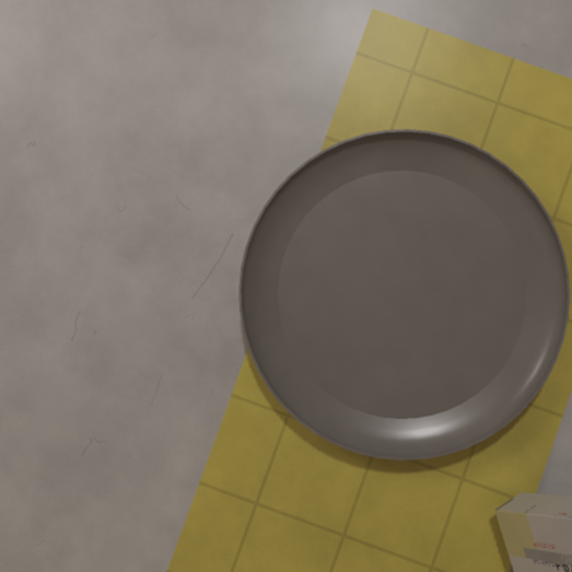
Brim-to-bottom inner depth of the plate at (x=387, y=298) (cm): 1.4
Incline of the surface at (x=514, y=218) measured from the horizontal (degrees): 20
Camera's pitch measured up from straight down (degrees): 5
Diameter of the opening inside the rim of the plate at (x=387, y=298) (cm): 19.8
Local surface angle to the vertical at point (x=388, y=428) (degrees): 70
